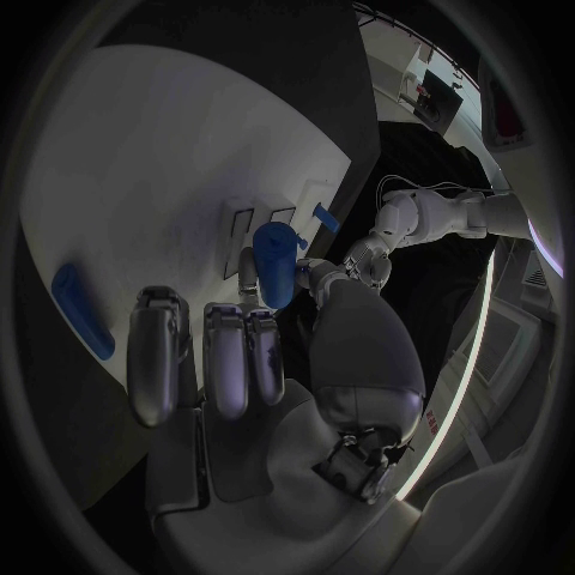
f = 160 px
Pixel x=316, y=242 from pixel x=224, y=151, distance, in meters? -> 0.373 m
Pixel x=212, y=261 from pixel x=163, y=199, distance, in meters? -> 0.063 m
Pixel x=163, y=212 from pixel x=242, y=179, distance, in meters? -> 0.055 m
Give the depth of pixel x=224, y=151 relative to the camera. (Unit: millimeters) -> 77 mm
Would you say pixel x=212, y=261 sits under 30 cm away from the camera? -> yes
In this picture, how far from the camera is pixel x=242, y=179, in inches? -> 3.9 in
